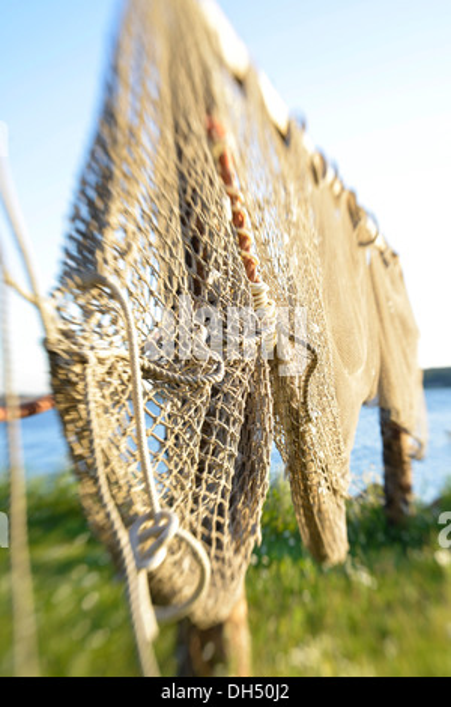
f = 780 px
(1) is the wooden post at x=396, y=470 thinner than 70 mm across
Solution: no
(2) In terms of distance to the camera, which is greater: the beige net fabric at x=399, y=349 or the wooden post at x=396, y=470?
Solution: the wooden post
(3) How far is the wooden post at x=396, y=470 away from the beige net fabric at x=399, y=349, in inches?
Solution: 27.2 in
